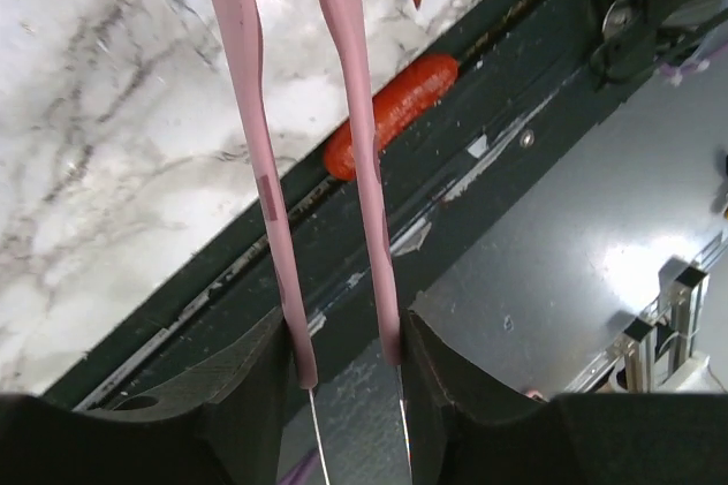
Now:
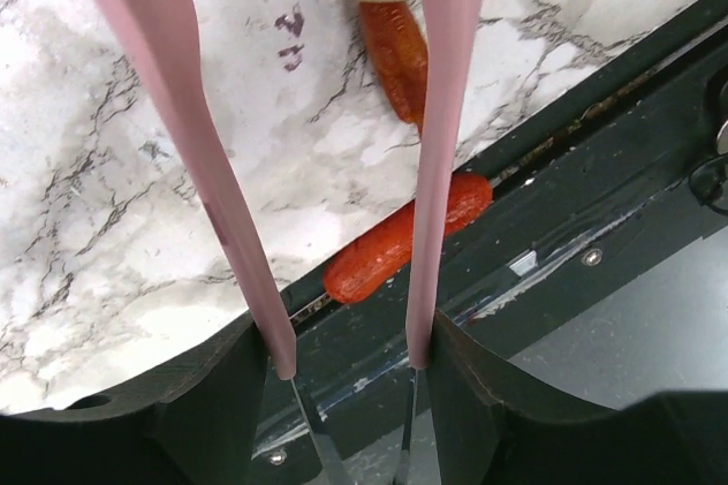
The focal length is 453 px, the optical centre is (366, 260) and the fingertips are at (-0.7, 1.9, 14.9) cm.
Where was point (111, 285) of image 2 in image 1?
[129, 161]
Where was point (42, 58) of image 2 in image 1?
out of view
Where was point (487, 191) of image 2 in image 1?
[454, 65]
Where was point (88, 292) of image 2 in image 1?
[105, 169]
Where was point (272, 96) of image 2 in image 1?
out of view
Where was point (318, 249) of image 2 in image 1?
[319, 124]
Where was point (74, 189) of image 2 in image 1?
[100, 42]
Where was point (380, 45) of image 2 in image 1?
out of view
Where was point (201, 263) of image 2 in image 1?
[217, 136]
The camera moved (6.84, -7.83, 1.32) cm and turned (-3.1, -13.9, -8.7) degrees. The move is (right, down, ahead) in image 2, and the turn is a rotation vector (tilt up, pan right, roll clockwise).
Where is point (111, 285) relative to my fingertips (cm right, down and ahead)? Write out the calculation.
Match in image 1: (129, 161)
Lens distortion: small
With the camera's turn undone = (129, 161) rotated by (3.1, 13.9, 8.7) degrees = (270, 120)
Disparity in y = 120 - 285 = -165 px
Pixels from centre = 120 - 260 = -140 px
Depth = (focal length * move down - pixels from centre * move ahead) / disparity = (453 * (-7.83) - (-140) * 1.32) / (-165) = (-3546.99 - (-184.8)) / (-165) = -3362.19 / (-165) = 20.4 cm
Right of the camera = (x - centre x) * depth / focal length = (111 - 366) * 20.4 / 453 = -11.5 cm
Down from the camera = (y - centre y) * depth / focal length = (285 - 260) * 20.4 / 453 = 1.1 cm
From the fingertips = (right, down, depth) - fingertips = (-11.5, 1.1, 20.4) - (-0.7, 1.9, 14.9) = (-10.8, -0.8, 5.5) cm
Between the fingers? no
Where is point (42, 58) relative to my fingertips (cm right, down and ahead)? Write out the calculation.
Match in image 1: out of view, so can't triangulate
Depth by eye ≈ 14.6 cm
Right of the camera ≈ -10.6 cm
Down from the camera ≈ -6.6 cm
From the fingertips = (right, down, depth) - fingertips = (-10.6, -6.6, 14.6) - (-0.7, 1.9, 14.9) = (-9.9, -8.5, -0.3) cm
Between the fingers? no
